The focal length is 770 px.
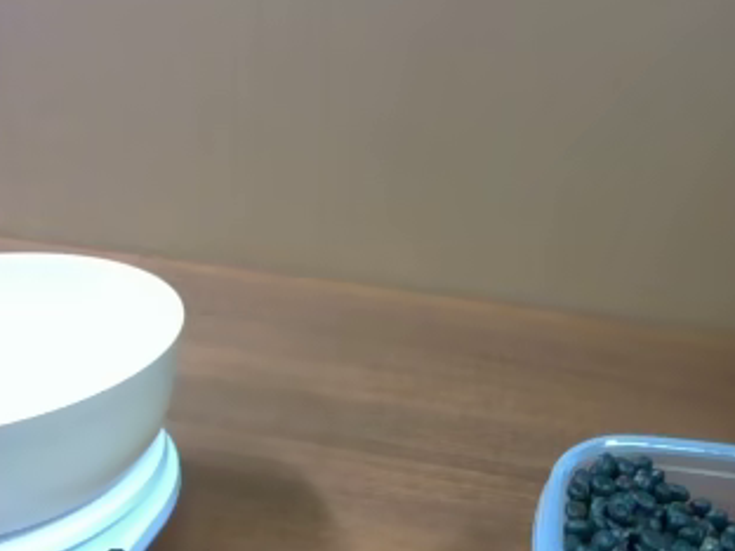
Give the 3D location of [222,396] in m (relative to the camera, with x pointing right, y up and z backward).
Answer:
(-0.087, -0.076, -0.492)

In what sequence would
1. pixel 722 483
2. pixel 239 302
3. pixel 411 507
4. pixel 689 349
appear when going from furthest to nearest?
pixel 239 302
pixel 689 349
pixel 411 507
pixel 722 483

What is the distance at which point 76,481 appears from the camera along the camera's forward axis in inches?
12.36

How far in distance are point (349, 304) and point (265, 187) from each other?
0.125m

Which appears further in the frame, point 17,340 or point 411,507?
point 17,340

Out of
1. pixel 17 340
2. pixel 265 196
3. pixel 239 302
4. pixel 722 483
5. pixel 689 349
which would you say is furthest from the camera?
pixel 265 196

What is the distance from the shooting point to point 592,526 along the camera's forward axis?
274 millimetres

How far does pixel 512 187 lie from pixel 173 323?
1.090 feet

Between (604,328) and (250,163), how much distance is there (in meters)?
0.317

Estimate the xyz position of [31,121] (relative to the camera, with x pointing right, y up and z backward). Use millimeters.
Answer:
(-271, 126, -699)

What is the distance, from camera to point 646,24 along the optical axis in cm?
53.0

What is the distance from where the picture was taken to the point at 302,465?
426 mm

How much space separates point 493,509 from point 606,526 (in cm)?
11.6

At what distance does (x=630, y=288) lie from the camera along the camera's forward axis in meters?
0.601

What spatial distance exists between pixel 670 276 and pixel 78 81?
1.646ft

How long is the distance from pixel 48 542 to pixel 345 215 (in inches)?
14.91

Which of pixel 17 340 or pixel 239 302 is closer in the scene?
pixel 17 340

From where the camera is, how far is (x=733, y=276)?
0.572 meters

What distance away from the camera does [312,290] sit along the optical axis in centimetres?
64.3

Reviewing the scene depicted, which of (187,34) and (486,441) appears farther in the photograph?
(187,34)

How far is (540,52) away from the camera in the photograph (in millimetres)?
558

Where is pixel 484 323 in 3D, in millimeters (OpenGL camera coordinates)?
(92, -38, -591)

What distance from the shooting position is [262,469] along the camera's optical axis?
422mm
